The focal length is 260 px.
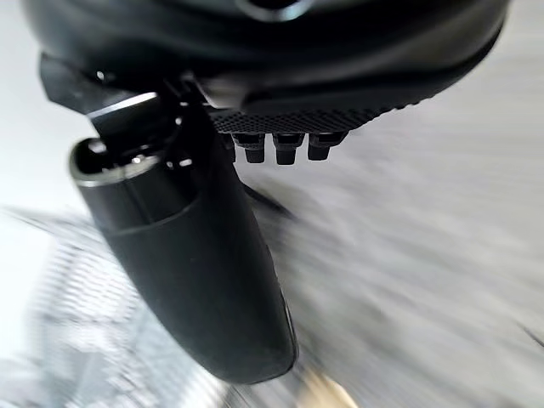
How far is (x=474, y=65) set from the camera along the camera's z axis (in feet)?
0.217

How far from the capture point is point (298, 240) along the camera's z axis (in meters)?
0.836

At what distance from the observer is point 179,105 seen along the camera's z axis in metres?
0.054

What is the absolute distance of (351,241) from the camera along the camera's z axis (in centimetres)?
74.0

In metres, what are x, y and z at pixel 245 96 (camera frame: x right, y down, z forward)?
(-0.006, -0.028, 0.061)

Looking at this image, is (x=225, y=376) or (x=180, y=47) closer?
(x=180, y=47)

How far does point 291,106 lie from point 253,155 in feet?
0.333

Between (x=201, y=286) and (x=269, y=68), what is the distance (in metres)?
0.050

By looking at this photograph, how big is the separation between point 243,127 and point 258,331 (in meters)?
0.061

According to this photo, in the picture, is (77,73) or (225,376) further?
(225,376)

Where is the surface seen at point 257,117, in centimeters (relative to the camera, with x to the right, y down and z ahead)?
(-0.4, -2.7, 7.4)

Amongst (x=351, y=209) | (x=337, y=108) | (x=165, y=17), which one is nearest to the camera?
(x=165, y=17)

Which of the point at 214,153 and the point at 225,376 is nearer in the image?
the point at 214,153

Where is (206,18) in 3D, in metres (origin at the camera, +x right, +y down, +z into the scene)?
(-0.011, -0.034, 0.045)

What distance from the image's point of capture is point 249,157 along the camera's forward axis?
0.547ft

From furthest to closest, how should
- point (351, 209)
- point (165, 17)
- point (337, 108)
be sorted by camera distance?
point (351, 209) → point (337, 108) → point (165, 17)

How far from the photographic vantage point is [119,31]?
46 mm

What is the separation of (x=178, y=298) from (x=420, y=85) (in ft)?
0.252

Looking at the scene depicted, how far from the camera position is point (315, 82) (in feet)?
0.187

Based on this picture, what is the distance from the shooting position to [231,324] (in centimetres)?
6.8

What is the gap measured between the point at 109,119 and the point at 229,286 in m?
0.044

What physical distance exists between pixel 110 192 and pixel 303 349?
2.609 ft

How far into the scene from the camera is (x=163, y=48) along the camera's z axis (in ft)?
0.158
